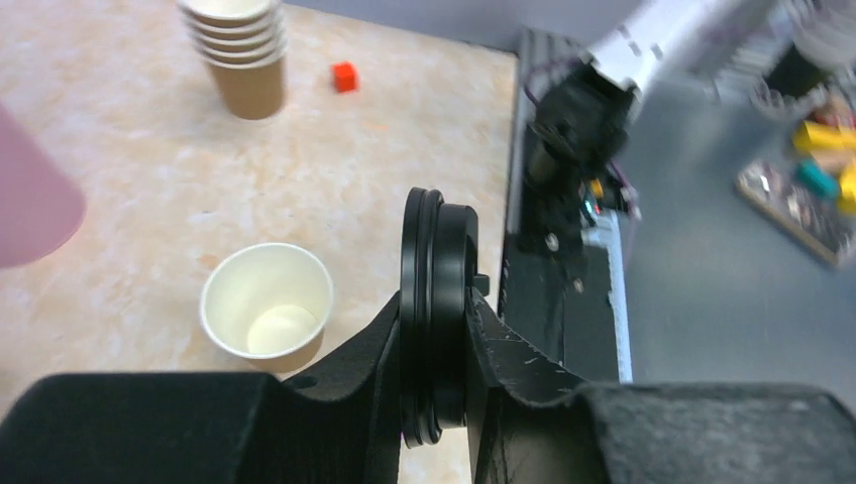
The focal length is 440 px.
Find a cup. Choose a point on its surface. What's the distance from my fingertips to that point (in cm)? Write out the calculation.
Where the fingertips would meet: at (435, 298), depth ≈ 14.9 cm
Cup: at (250, 88), depth ≈ 45.1 cm
Ahead = object depth - fingertip depth = 45.1 - 14.9 = 30.2 cm
Right of the fingertips ≈ -19.2 cm
Down from the fingertips ≈ -18.0 cm
Total distance = sqrt(ahead^2 + right^2 + down^2) = sqrt(30.2^2 + (-19.2)^2 + (-18.0)^2) = 40.1 cm
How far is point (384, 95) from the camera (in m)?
0.563
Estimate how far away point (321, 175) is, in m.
0.480
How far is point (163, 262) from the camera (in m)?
0.400
